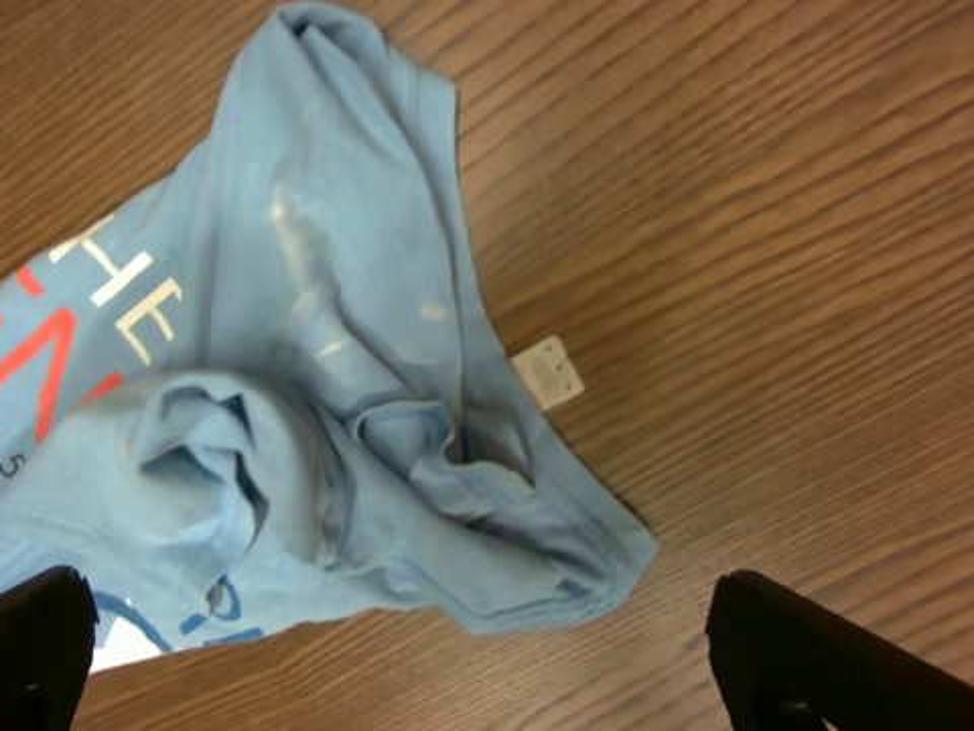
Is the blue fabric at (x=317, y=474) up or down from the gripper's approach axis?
Down

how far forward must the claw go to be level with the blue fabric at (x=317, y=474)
Around 13.2 cm

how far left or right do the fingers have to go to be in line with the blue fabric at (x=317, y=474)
Left by 3.1 cm

